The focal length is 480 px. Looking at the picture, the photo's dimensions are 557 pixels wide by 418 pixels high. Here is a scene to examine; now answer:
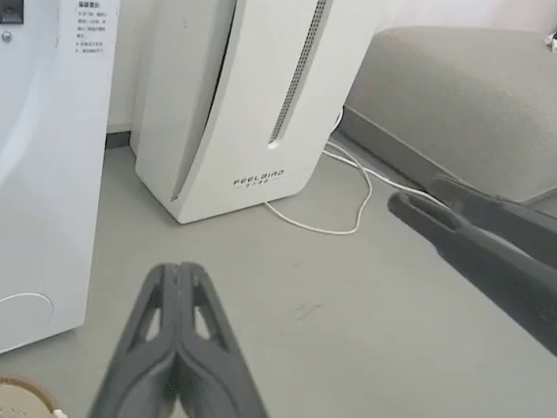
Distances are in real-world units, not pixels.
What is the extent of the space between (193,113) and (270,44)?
0.582 ft

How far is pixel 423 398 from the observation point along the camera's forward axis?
82.1 centimetres

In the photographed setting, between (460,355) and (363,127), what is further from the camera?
(363,127)

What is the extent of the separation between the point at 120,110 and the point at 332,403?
775 mm

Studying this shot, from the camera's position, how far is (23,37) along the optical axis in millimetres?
403

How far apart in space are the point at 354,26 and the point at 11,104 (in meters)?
0.669

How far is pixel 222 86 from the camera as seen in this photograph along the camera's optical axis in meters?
0.819

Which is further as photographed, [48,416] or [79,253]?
[79,253]

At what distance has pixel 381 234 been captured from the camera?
3.893 ft

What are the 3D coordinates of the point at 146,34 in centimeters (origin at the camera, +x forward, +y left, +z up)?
(101.9, 28.5, 37.2)

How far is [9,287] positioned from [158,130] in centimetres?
50.6

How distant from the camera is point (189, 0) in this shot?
811 mm

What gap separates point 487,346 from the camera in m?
0.983

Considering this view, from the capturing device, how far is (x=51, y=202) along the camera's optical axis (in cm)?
50.8

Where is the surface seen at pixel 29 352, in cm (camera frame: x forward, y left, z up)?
(62.6, 35.8, -20.7)

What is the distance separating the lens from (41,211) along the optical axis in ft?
1.658

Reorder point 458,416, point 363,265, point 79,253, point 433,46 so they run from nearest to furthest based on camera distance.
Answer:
point 79,253 < point 458,416 < point 363,265 < point 433,46

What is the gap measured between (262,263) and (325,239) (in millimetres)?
192

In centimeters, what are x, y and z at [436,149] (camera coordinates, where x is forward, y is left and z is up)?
(133.5, -39.2, 14.8)

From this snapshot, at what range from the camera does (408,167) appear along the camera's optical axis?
139.0cm

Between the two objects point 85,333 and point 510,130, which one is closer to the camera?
point 85,333

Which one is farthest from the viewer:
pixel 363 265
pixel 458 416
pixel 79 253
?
pixel 363 265

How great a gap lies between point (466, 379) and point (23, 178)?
0.804m
